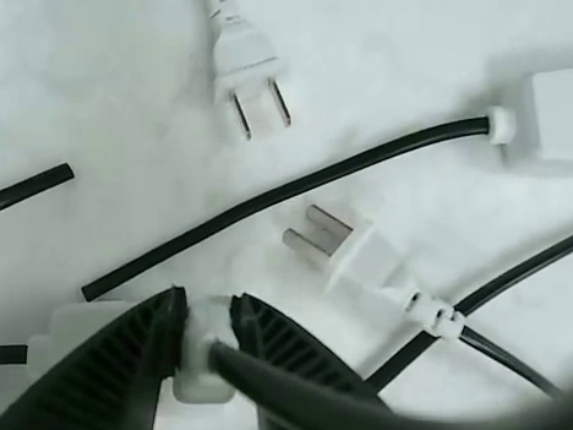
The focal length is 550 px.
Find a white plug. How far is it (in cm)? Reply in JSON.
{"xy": [246, 65], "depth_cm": 16.5}
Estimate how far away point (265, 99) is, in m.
0.17
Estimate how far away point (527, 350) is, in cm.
16.4
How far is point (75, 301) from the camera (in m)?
0.16
